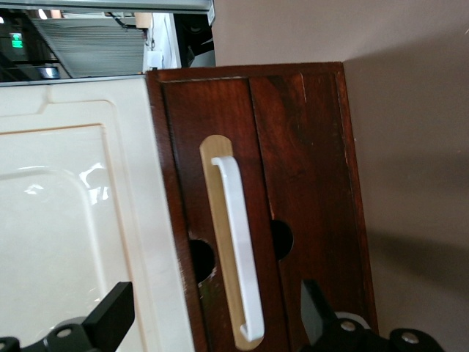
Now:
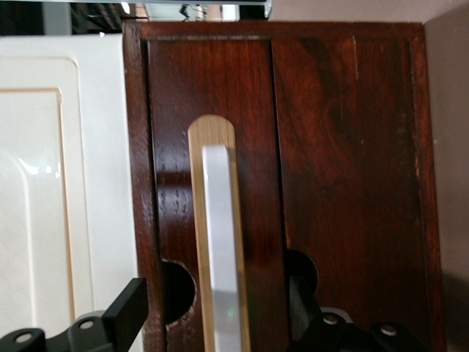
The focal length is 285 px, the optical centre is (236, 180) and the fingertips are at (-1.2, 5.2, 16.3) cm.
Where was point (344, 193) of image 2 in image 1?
[304, 179]
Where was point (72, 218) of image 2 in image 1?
[124, 218]
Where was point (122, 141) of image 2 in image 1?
[153, 158]
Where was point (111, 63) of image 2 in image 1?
[138, 101]
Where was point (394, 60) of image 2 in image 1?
[327, 87]
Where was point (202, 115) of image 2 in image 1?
[209, 135]
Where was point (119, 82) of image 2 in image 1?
[146, 115]
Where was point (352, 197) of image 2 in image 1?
[309, 181]
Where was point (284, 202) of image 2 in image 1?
[267, 189]
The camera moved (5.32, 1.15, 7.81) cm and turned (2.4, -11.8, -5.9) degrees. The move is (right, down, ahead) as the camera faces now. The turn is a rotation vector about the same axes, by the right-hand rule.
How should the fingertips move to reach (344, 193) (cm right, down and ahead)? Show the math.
Match in image 1: (304, 179)
Lens distortion: small
Corrected for the turn = (304, 179) rotated by (-2.4, 11.8, 5.9) degrees = (369, 202)
Shift in x = 369 - 344 = 25 px
Pixels from centre = 369 - 236 = 133 px
Depth = (focal length · move right - pixels from centre · move ahead) / shift = (285 · 5.32 - 133 · 7.81) / 25 = (1516.2 - 1038.73) / 25 = 477.47 / 25 = 19.1 cm
Right of the camera = (x - centre x) · depth / focal length = (344 - 236) · 19.1 / 285 = 7.2 cm
Down from the camera = (y - centre y) · depth / focal length = (193 - 180) · 19.1 / 285 = 0.9 cm
From the fingertips = (right, down, depth) - fingertips = (7.2, 0.9, 19.1) - (-1.2, 5.2, 16.3) = (8.4, -4.3, 2.8) cm
Between the fingers? no
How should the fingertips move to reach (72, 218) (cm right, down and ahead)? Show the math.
Match in image 1: (124, 218)
Lens distortion: small
Corrected for the turn = (124, 218) rotated by (-2.4, 11.8, 5.9) degrees = (183, 219)
Shift in x = 183 - 72 = 111 px
Pixels from centre = 183 - 236 = -53 px
Depth = (focal length · move right - pixels from centre · move ahead) / shift = (285 · 5.32 - (-53) · 7.81) / 111 = (1516.2 - (-413.93)) / 111 = 1930.13 / 111 = 17.4 cm
Right of the camera = (x - centre x) · depth / focal length = (72 - 236) · 17.4 / 285 = -10.0 cm
Down from the camera = (y - centre y) · depth / focal length = (218 - 180) · 17.4 / 285 = 2.3 cm
From the fingertips = (right, down, depth) - fingertips = (-10.0, 2.3, 17.4) - (-1.2, 5.2, 16.3) = (-8.8, -2.9, 1.1) cm
Between the fingers? no
